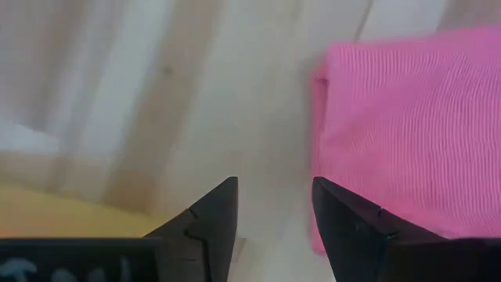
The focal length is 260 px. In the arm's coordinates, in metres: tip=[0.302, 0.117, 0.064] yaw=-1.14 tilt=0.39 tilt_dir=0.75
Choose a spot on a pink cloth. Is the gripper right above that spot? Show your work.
Pink cloth: pixel (405, 95)
Spot straight below the gripper: (279, 169)
Error right in the picture ≈ 0.084 m
Error up in the picture ≈ 0.051 m
Picture right, in the arm's axes = (cos(yaw), sin(yaw)) = (cos(-1.14), sin(-1.14)) = (0.418, -0.909)
Picture up, in the arm's axes = (-sin(yaw), cos(yaw)) = (0.909, 0.418)
Move = error right · picture right + error up · picture up = 0.084 · (0.418, -0.909) + 0.051 · (0.909, 0.418) = (0.081, -0.055) m
Goal = tip + move = (0.302, 0.117) + (0.081, -0.055) = (0.383, 0.062) m
Distance to move = √(0.081² + (-0.055)²) = 0.098 m
Lined up (within 0.02 m)? 0.098 ≥ 0.02, so no
